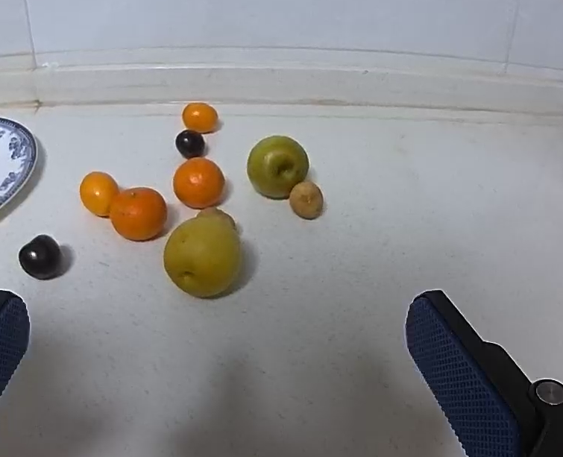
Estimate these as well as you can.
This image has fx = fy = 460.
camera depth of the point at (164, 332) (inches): 10.5
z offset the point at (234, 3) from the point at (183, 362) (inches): 7.4
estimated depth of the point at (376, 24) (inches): 18.5
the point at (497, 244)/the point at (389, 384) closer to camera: point at (389, 384)
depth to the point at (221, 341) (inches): 10.5
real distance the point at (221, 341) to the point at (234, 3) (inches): 13.8
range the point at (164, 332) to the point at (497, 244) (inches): 10.3
